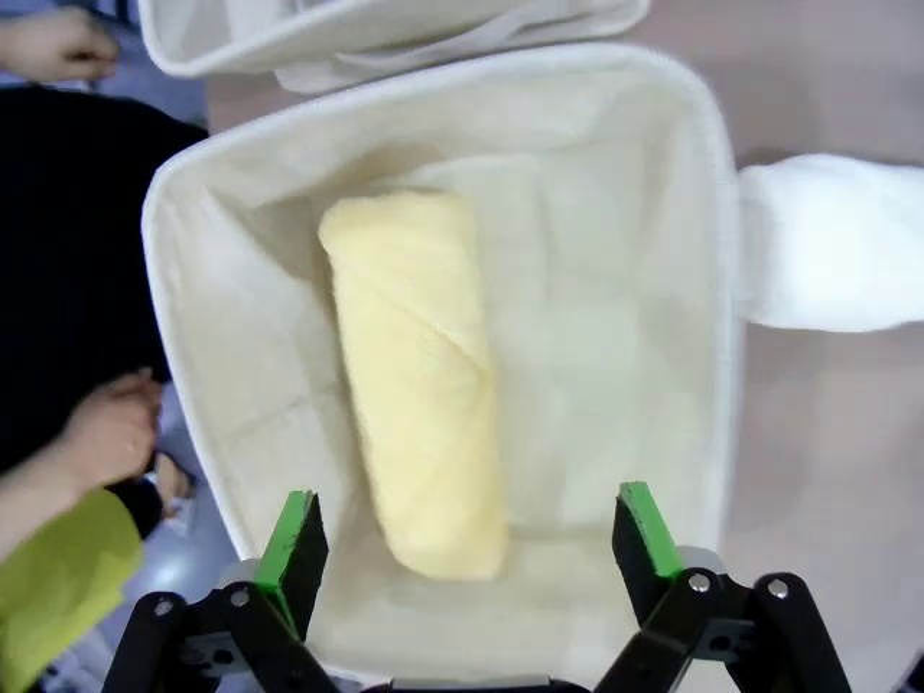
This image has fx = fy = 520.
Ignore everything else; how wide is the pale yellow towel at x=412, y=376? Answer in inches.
Roughly 3.0 in.
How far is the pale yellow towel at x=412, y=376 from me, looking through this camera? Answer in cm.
Roughly 25.2 cm.
